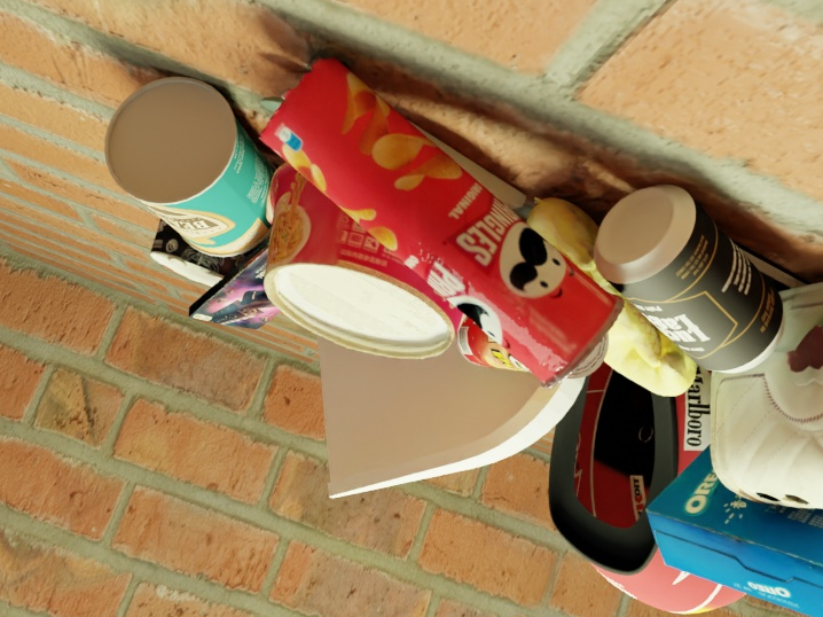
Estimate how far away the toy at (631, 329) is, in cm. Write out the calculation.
Opposite edges: (536, 200), (675, 396)
Real span across the line of sight: about 17.1 cm
Span in pixels = sqrt((675 - 536)^2 + (396 - 200)^2) = 240 px
Focal length: about 1050 px
Distance = focal length * real span / span in pixels = 1050 * 17.1 / 240 = 74.8 cm
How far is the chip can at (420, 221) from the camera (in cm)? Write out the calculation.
Opposite edges: (287, 90), (599, 361)
Real span across the line of sight: about 25.0 cm
Span in pixels = sqrt((599 - 287)^2 + (361 - 90)^2) = 413 px
Distance = focal length * real span / span in pixels = 1050 * 25.0 / 413 = 63.6 cm
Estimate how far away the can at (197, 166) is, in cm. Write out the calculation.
Opposite edges: (117, 108), (267, 233)
Real span across the line of sight: about 15.5 cm
Span in pixels = sqrt((267 - 117)^2 + (233 - 108)^2) = 195 px
Distance = focal length * real span / span in pixels = 1050 * 15.5 / 195 = 83.5 cm
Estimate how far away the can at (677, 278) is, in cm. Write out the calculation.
Opposite edges: (615, 204), (765, 359)
Real span across the line of sight: about 13.6 cm
Span in pixels = sqrt((765 - 615)^2 + (359 - 204)^2) = 216 px
Distance = focal length * real span / span in pixels = 1050 * 13.6 / 216 = 66.1 cm
